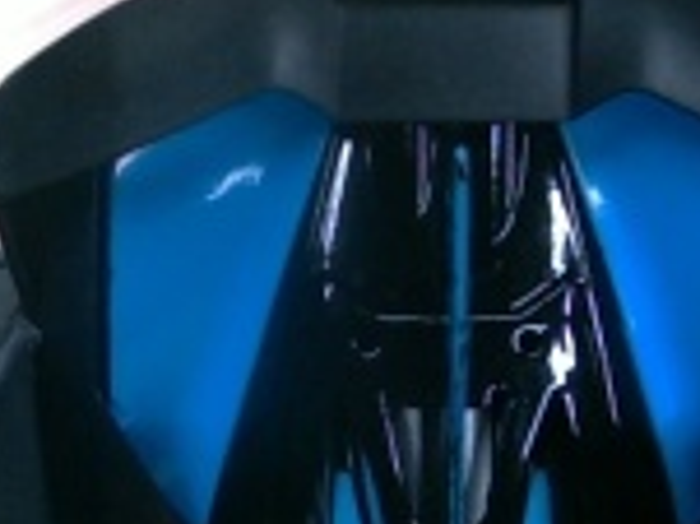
The camera's distance to the point at (11, 53) is greater than its distance to the point at (623, 164) by 22.2 cm.
The segment joining the point at (502, 248) and the point at (118, 99) has a length of 2.8 cm.
The point at (215, 16) appears at a camera distance of 6.6 cm.
